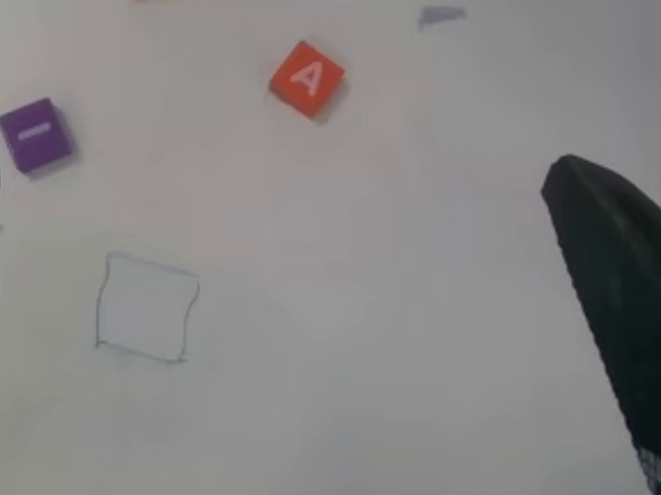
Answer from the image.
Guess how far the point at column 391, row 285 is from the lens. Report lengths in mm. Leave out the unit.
414
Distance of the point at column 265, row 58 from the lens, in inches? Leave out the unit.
16.3
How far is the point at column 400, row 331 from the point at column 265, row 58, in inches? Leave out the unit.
6.6
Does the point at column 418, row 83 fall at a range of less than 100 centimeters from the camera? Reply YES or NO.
YES
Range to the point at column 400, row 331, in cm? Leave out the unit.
41.3
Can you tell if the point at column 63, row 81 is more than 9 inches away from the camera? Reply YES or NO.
YES
